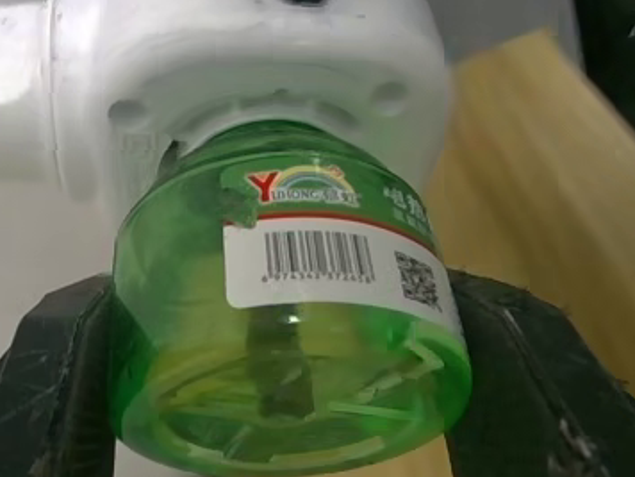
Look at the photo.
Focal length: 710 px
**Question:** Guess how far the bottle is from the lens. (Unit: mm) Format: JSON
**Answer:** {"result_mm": 69}

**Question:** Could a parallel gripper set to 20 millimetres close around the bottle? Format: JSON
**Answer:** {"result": false}

